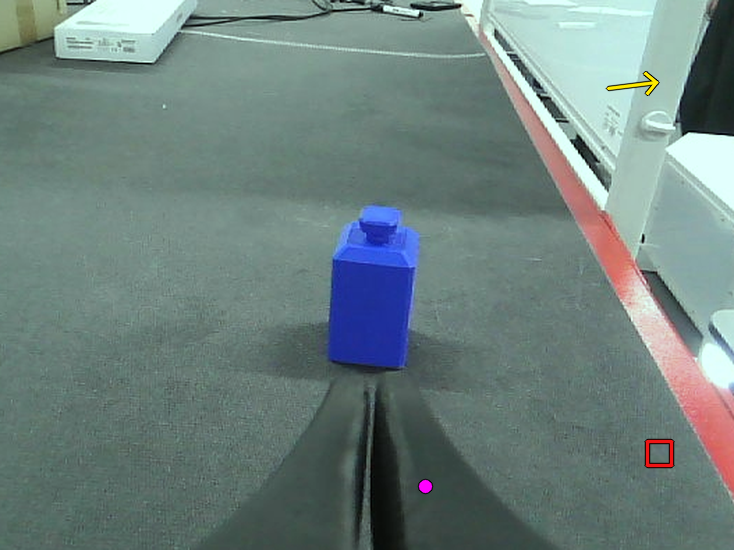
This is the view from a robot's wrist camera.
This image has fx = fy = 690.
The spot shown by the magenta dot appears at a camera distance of 8 cm.
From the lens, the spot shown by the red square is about 36 cm away.
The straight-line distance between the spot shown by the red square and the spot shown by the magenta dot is 32 cm.
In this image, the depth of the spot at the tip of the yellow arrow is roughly 58 cm.
